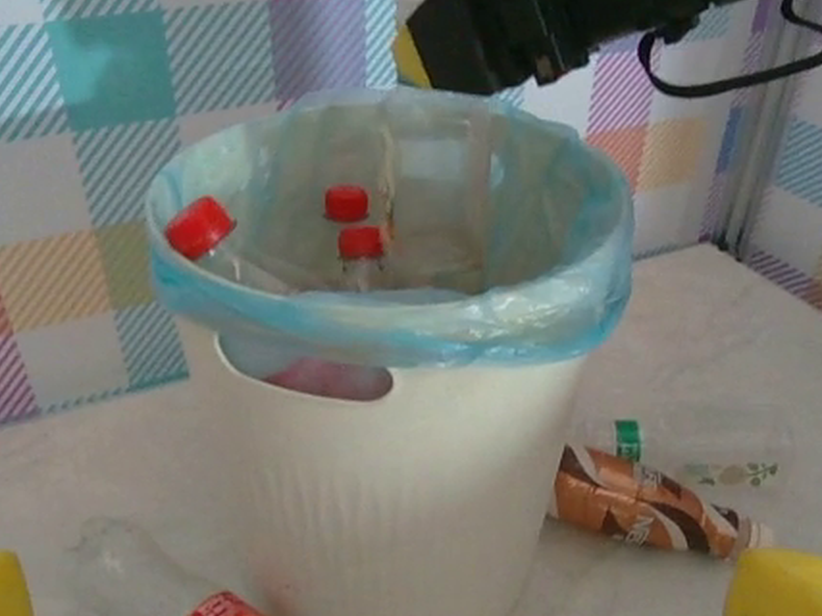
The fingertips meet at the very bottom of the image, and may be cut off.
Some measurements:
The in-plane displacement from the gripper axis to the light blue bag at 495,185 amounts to 84 millimetres right and 80 millimetres down.
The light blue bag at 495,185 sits 444 millimetres from the gripper's fingertips.
